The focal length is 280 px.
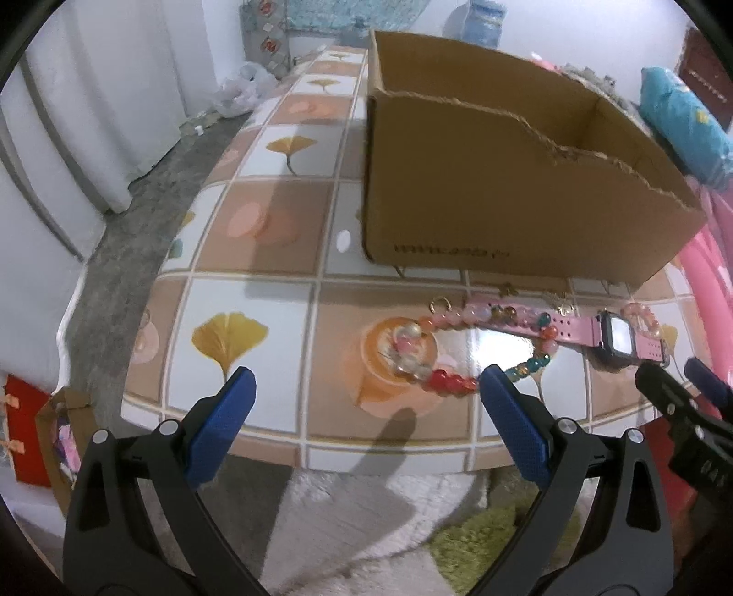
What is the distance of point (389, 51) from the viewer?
0.692 ft

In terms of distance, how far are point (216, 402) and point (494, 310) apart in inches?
6.16

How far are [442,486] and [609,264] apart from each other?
0.685ft

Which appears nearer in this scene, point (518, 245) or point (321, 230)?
point (518, 245)

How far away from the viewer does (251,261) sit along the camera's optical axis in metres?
0.184

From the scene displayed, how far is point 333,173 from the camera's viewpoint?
0.231 meters

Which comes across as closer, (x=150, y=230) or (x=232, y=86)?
(x=150, y=230)

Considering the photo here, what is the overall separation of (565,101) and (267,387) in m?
0.428

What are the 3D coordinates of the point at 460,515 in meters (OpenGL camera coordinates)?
(0.055, -0.133, -0.123)

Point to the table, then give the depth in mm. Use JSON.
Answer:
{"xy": [275, 294], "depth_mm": 173}

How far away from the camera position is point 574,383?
15.0 cm

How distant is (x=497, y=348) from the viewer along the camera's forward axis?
0.161 meters

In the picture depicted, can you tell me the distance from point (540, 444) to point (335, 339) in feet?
0.402

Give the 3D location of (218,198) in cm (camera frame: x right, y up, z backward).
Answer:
(-13.2, 8.3, -21.4)

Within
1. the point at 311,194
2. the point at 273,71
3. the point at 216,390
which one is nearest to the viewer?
the point at 216,390

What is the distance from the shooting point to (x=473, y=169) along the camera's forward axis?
0.361 ft

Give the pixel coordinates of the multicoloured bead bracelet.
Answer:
(451, 381)

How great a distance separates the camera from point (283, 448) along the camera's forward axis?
0.440 ft

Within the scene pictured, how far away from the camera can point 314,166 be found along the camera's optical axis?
0.234 metres
